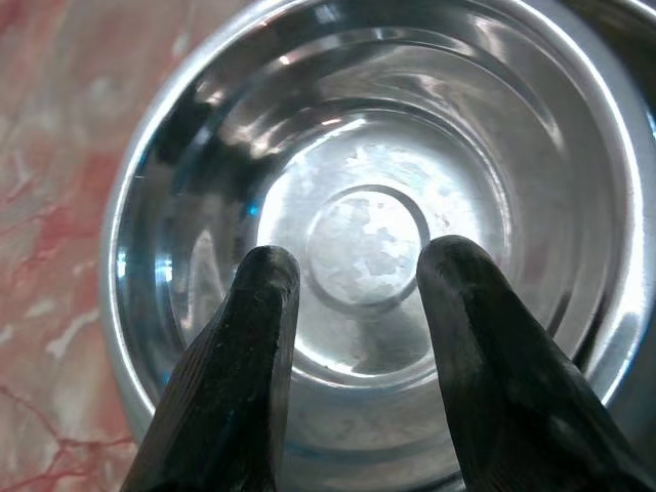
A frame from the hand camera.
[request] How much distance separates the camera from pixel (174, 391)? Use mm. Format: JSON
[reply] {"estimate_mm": 60}
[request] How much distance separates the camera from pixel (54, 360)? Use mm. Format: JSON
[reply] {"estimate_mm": 209}
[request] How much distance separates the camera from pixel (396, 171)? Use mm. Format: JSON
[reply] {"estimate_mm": 154}
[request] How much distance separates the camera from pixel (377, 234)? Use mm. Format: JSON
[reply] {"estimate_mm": 145}
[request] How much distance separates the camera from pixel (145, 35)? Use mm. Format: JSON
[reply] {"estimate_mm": 245}
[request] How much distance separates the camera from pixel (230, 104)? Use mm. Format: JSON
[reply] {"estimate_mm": 153}
